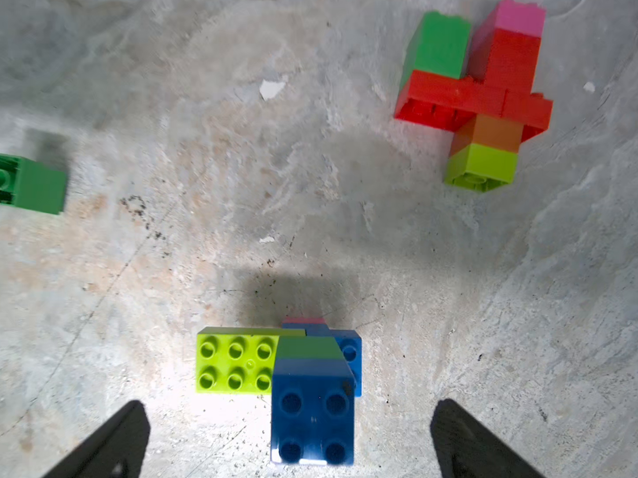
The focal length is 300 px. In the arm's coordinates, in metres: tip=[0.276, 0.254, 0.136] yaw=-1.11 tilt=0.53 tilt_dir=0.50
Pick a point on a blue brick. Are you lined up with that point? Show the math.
Blue brick: at (312, 435)
Spot straight below the gripper: (286, 396)
Error right in the picture ≈ 0.010 m
Error up in the picture ≈ -0.014 m
Picture right, in the arm's axes = (cos(yaw), sin(yaw)) = (cos(-1.11), sin(-1.11)) = (0.445, -0.896)
Picture up, in the arm's axes = (-sin(yaw), cos(yaw)) = (0.896, 0.445)
Move = error right × picture right + error up × picture up = 0.010 × (0.445, -0.896) + (-0.014) × (0.896, 0.445) = (-0.008, -0.015) m
Goal = tip + move = (0.276, 0.254) + (-0.008, -0.015) = (0.268, 0.239) m
Length of the move = √((-0.008)² + (-0.015)²) = 0.017 m
Lined up (within 0.02 m)? 0.017 < 0.02, so yes
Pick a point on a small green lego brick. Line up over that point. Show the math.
Small green lego brick: at (12, 180)
Spot straight below the gripper: (286, 396)
Error right in the picture ≈ -0.188 m
Error up in the picture ≈ 0.099 m
Picture right, in the arm's axes = (cos(yaw), sin(yaw)) = (cos(-1.11), sin(-1.11)) = (0.445, -0.896)
Picture up, in the arm's axes = (-sin(yaw), cos(yaw)) = (0.896, 0.445)
Move = error right × picture right + error up × picture up = -0.188 × (0.445, -0.896) + 0.099 × (0.896, 0.445) = (0.005, 0.213) m
Goal = tip + move = (0.276, 0.254) + (0.005, 0.213) = (0.281, 0.467) m
Length of the move = √(0.005² + 0.213²) = 0.213 m
Lined up already (within 0.02 m)? 0.213 ≥ 0.02, so no
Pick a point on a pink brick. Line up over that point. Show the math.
Pink brick: at (518, 17)
Spot straight below the gripper: (286, 396)
Error right in the picture ≈ 0.159 m
Error up in the picture ≈ 0.209 m
Picture right, in the arm's axes = (cos(yaw), sin(yaw)) = (cos(-1.11), sin(-1.11)) = (0.445, -0.896)
Picture up, in the arm's axes = (-sin(yaw), cos(yaw)) = (0.896, 0.445)
Move = error right × picture right + error up × picture up = 0.159 × (0.445, -0.896) + 0.209 × (0.896, 0.445) = (0.258, -0.049) m
Goal = tip + move = (0.276, 0.254) + (0.258, -0.049) = (0.534, 0.205) m
Length of the move = √(0.258² + (-0.049)²) = 0.263 m
Lined up already (within 0.02 m)? 0.263 ≥ 0.02, so no
